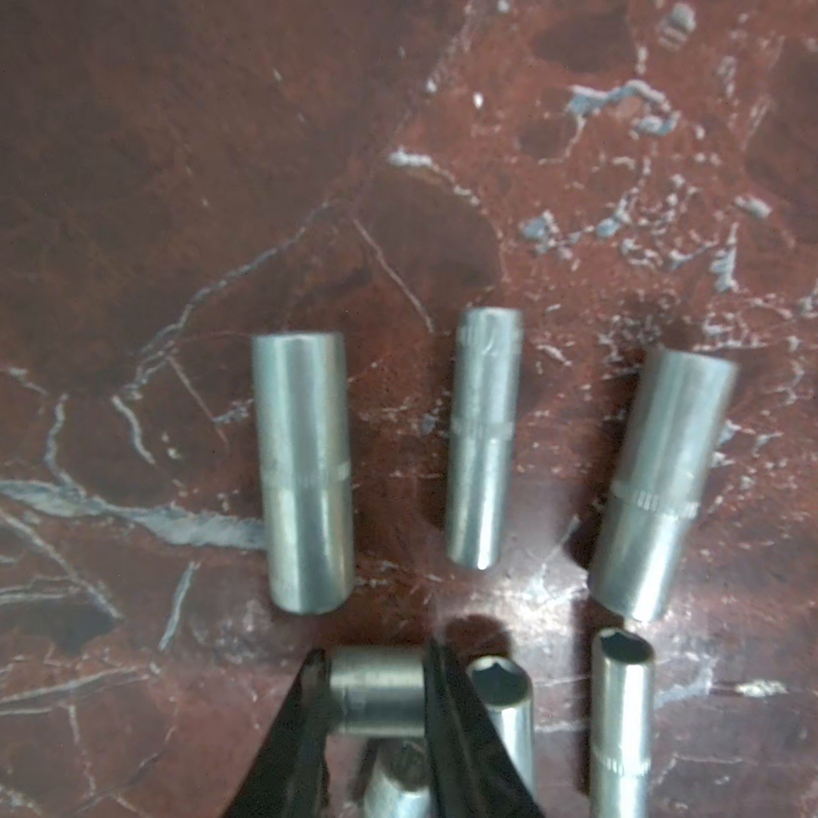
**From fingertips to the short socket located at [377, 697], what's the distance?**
0.6cm

